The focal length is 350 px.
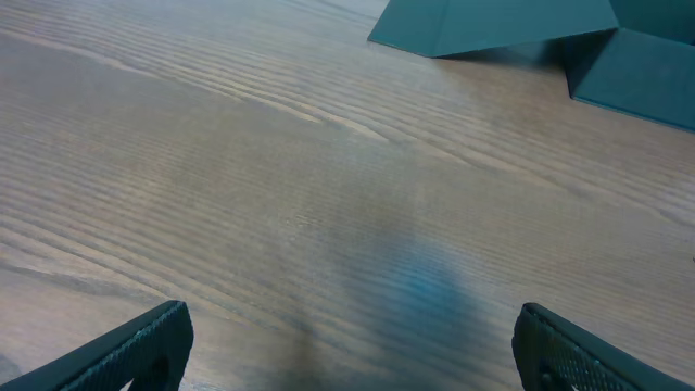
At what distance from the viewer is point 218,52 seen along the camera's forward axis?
36.4 centimetres

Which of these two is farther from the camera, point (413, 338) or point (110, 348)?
point (413, 338)

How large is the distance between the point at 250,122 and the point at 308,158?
6.5 cm

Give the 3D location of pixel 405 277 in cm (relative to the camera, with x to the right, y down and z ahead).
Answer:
(3.6, 5.4, 23.3)

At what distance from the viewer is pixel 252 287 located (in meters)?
0.216

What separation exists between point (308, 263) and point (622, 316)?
0.702ft

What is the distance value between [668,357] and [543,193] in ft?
0.439

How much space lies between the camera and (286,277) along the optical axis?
0.223 meters

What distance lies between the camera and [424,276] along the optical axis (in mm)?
235

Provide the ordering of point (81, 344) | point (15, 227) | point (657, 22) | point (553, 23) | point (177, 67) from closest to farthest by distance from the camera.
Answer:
point (81, 344)
point (15, 227)
point (177, 67)
point (553, 23)
point (657, 22)

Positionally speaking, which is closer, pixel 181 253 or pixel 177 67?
pixel 181 253

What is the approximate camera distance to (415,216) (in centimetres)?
26.5

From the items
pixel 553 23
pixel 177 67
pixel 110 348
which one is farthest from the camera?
pixel 553 23

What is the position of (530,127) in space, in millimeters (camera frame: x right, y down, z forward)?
(180, -68, 351)

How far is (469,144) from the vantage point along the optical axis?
0.323 meters

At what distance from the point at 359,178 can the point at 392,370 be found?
0.141 metres

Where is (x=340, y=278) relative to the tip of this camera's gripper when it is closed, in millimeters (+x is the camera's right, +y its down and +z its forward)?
(-5, 19, 131)

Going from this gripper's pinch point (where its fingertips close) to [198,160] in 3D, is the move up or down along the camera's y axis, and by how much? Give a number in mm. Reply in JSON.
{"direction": "up", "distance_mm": 61}

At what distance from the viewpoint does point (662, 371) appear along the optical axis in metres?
0.215

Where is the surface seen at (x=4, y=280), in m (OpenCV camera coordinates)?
(-0.198, 0.048, 0.200)

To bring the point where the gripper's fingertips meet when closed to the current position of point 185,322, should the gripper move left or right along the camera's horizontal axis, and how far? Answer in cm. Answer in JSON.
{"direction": "left", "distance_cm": 4.3}

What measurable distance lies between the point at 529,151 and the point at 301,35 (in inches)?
10.91

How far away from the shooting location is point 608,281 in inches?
9.86

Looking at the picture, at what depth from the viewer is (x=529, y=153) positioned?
0.326 metres

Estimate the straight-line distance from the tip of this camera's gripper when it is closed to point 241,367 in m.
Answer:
0.123

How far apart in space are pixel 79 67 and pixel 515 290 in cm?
41.4
